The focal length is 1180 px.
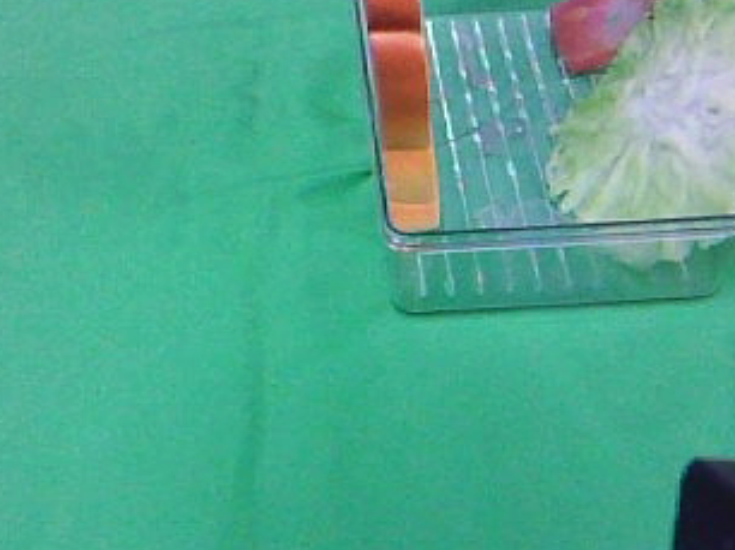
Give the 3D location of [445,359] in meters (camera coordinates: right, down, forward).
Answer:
(0.028, 0.030, 0.432)

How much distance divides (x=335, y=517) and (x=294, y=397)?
0.048 metres

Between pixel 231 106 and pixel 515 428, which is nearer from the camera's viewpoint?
pixel 515 428

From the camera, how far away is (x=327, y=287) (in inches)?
17.76

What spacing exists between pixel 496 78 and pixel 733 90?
116mm

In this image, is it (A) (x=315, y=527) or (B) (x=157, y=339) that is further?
(B) (x=157, y=339)

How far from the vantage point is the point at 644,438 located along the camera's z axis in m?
0.413

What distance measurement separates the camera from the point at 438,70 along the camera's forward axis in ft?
1.741

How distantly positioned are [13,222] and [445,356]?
182 millimetres

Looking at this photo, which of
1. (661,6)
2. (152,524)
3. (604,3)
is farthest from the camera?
(604,3)

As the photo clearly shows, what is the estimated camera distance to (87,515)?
0.389 metres

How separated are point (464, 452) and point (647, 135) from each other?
5.69 inches

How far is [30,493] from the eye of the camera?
394 mm

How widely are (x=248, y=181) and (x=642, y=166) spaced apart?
0.510 ft

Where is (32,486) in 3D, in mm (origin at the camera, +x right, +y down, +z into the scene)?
(-113, 71, 396)

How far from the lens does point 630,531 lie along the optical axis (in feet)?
1.285

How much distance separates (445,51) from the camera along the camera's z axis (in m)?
0.539

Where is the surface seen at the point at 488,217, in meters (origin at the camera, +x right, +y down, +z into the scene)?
(0.048, -0.023, 0.475)

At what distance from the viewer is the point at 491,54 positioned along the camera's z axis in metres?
0.538

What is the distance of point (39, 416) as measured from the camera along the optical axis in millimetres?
413

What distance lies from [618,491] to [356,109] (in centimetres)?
20.2

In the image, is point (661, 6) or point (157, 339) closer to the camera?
point (157, 339)

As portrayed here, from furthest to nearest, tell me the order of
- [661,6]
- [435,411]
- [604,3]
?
[604,3]
[661,6]
[435,411]
